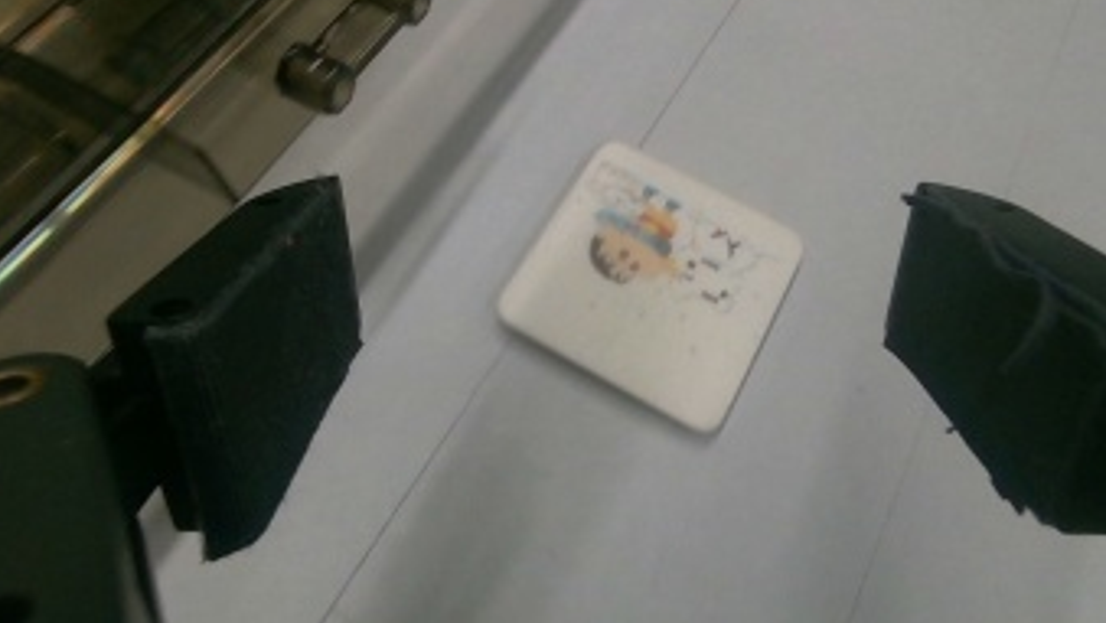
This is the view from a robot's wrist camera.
If the image were wrongly displayed as its mirror image, which way would one look from the tile located at (647, 282) to find the two-knobbed metal handle, left or right? Answer: right
After rotating the image a quarter turn to the right, would the tile located at (647, 282) sit above or below the two-knobbed metal handle? Answer: below
Measuring in pixels up from the bottom edge of the photo, is the tile located at (647, 282) at a lesser height than the two-knobbed metal handle? Answer: yes
